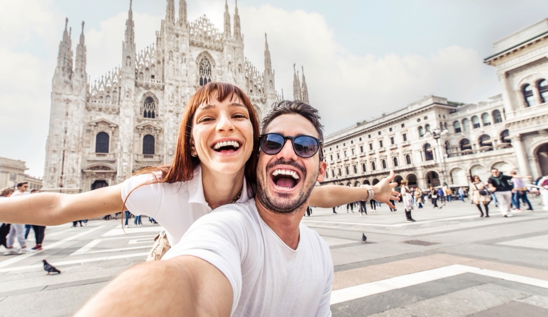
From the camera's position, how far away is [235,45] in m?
28.4

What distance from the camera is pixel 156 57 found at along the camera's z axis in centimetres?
2612

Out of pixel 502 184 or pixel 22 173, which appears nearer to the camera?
pixel 502 184

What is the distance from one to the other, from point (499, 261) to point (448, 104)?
36.0 meters

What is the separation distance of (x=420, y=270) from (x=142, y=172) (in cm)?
292

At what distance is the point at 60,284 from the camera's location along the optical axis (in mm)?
2846

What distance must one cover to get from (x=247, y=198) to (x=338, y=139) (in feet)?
149

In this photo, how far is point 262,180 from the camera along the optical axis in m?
1.26

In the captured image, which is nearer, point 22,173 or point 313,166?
point 313,166

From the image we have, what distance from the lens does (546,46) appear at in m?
20.0

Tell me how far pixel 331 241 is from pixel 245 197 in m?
4.15

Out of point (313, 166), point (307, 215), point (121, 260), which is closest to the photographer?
point (313, 166)

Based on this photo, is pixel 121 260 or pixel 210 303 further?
pixel 121 260

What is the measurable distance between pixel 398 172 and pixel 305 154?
37729mm

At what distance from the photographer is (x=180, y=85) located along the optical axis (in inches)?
975

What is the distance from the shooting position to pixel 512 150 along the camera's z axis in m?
24.0

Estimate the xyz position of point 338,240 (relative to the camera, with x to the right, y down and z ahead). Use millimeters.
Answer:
(1321, 1676, 5062)

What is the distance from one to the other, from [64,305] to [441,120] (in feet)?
123

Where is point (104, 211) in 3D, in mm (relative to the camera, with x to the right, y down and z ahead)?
(-979, 308, 1434)

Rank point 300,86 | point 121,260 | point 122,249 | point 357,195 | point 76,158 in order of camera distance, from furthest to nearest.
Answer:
point 300,86
point 76,158
point 122,249
point 121,260
point 357,195

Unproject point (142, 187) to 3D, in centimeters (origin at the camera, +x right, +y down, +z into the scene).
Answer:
(-73, 16, 138)

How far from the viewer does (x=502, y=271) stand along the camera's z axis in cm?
255

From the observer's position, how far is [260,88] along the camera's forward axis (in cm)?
2973
